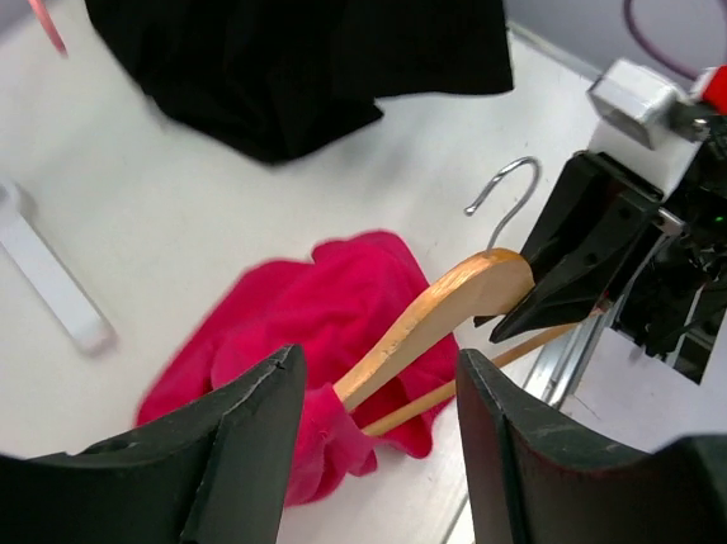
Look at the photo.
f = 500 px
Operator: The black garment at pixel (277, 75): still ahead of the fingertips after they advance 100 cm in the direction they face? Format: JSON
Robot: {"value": false}
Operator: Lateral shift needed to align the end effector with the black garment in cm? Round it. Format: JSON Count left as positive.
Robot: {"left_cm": 12}
